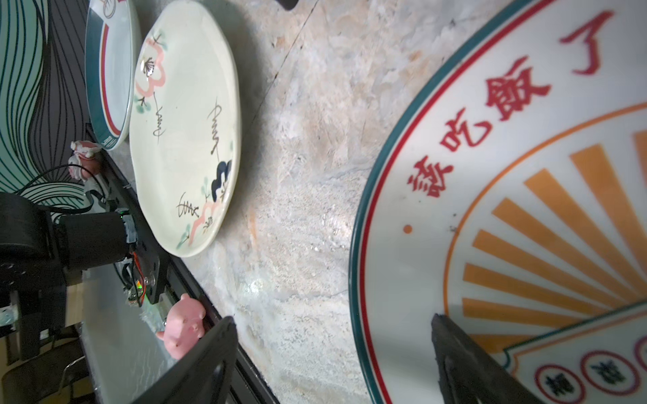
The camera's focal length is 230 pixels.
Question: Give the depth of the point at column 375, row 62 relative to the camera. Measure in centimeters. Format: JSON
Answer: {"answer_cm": 11.4}

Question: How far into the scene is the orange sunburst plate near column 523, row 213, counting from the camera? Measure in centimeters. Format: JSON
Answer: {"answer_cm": 8.0}

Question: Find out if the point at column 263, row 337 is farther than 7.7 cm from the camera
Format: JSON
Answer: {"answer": true}

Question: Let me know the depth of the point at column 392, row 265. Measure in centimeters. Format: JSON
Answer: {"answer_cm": 10.1}

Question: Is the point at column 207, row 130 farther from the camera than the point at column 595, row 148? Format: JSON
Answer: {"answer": true}

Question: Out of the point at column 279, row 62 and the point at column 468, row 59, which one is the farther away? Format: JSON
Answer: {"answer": "point at column 279, row 62"}

